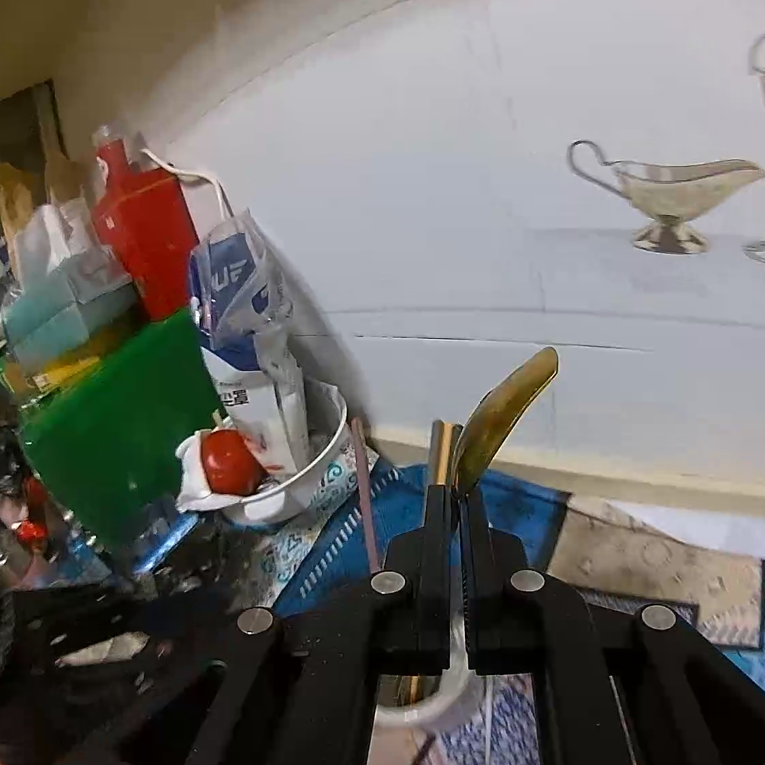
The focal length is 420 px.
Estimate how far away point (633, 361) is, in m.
0.309
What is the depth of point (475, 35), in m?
0.206
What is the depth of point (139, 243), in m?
0.387
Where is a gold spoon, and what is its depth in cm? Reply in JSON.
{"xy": [497, 413], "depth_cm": 12.0}
